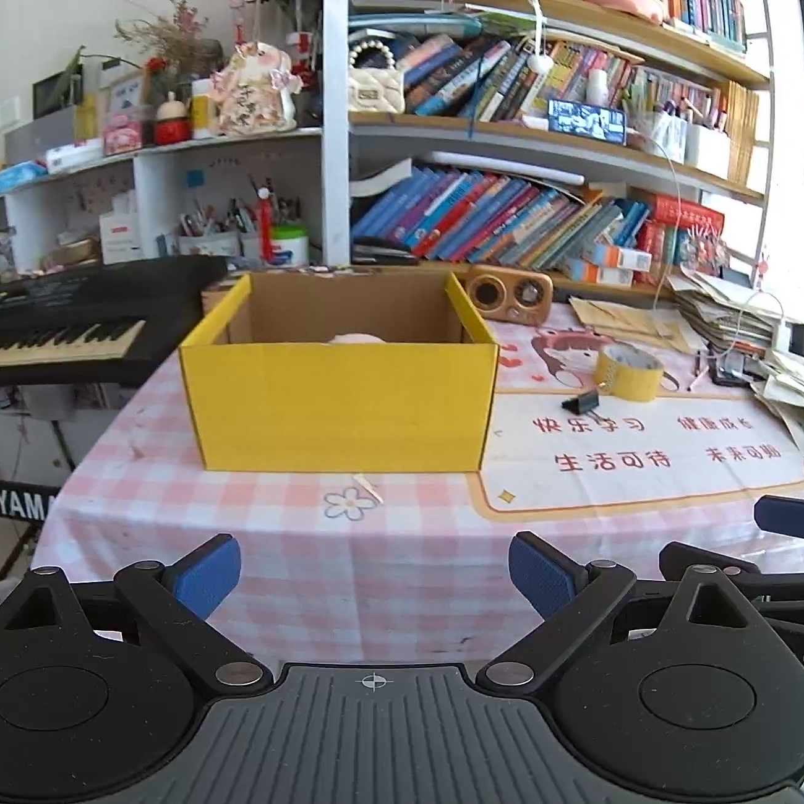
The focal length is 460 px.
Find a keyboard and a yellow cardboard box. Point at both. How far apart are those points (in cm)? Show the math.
Keyboard: at (108, 322), depth: about 64.9 cm
Yellow cardboard box: at (280, 397), depth: about 33.8 cm
Offset in the image plane: about 39.5 cm
Depth offset = 64.9 - 33.8 = 31.1 cm
Straight-line distance = sqrt(offset in the image plane^2 + depth offset^2) = sqrt(39.5^2 + 31.1^2) = 50.3 cm
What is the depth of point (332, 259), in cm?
78.6
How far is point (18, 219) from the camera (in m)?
0.769
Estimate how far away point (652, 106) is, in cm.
58.9
